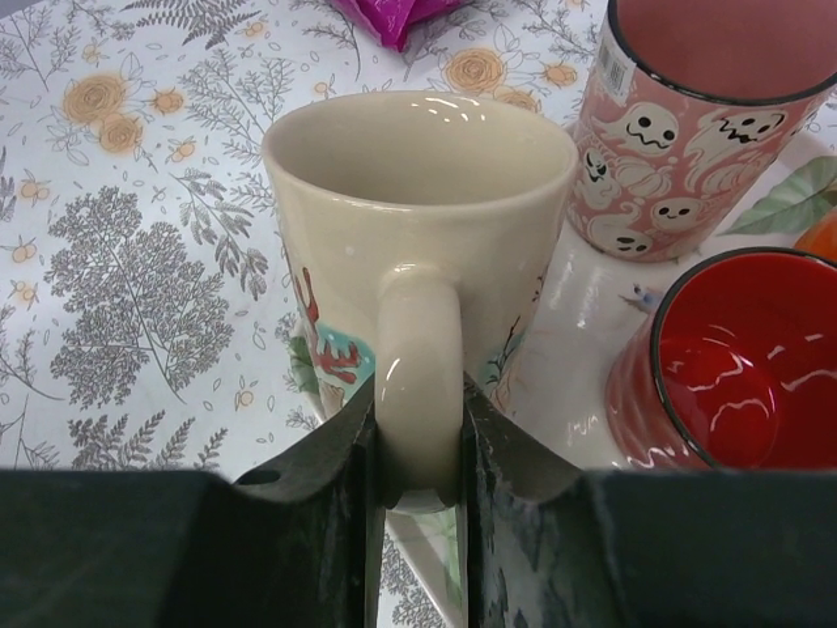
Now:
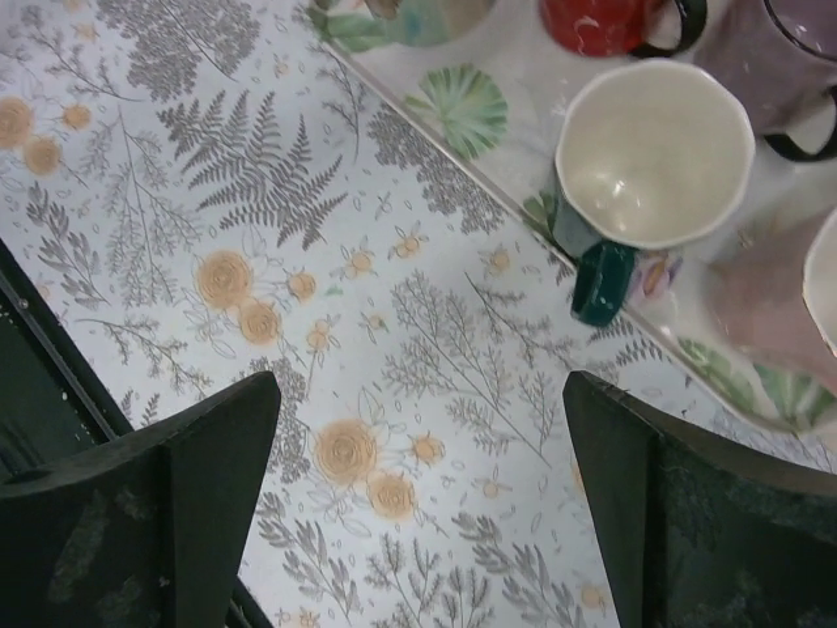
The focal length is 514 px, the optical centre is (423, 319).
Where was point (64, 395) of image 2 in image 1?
out of view
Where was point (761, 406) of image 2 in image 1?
out of view
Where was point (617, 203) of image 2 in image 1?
out of view
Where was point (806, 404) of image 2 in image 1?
out of view
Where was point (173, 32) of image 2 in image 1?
[126, 316]
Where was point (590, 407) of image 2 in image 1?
on the gripper
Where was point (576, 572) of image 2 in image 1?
out of view
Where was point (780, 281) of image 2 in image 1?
out of view
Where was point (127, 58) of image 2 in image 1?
[60, 337]
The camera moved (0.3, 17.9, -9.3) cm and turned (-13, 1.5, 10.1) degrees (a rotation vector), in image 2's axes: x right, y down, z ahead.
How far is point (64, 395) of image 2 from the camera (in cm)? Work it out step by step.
Same point in image 1: out of view, so can't triangulate
Estimated depth: about 36.1 cm
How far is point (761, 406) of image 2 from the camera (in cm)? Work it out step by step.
Same point in image 1: out of view, so can't triangulate
Estimated depth: about 31.7 cm
